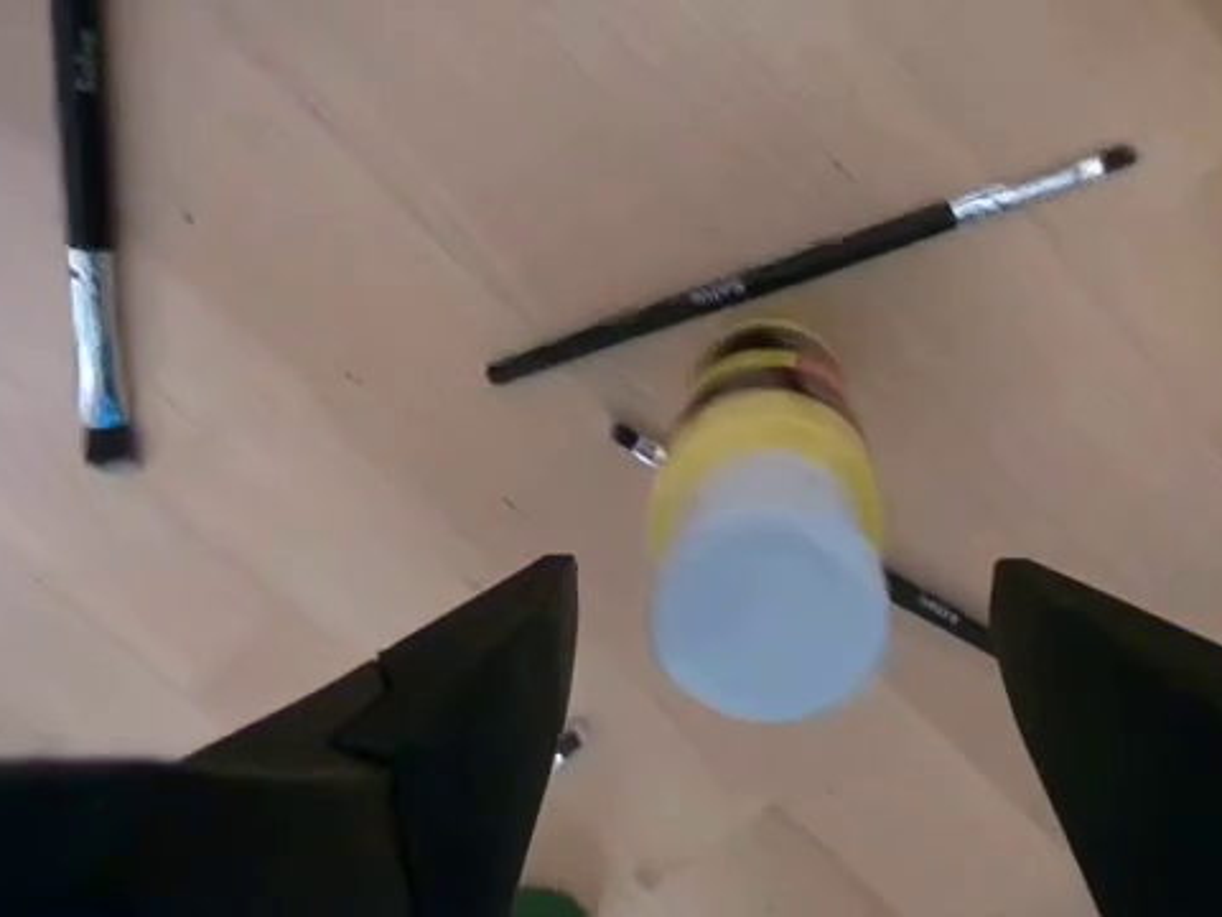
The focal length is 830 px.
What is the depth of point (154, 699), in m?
0.221
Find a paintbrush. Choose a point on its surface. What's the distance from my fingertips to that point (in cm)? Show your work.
Where the fingertips would meet: pixel (797, 593), depth ≈ 10.9 cm
Paintbrush: pixel (803, 263), depth ≈ 17.1 cm
Forward = object depth − fingertip depth = 17.1 − 10.9 = 6.2 cm
Right of the fingertips ≈ 0.7 cm
Down from the fingertips ≈ -5.8 cm
Distance = √(forward² + right² + down²) = √(6.2² + 0.7² + (-5.8)²) = 8.5 cm
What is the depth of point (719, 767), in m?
0.218
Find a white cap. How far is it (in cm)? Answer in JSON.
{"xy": [767, 566], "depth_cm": 8.8}
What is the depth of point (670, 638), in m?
0.092
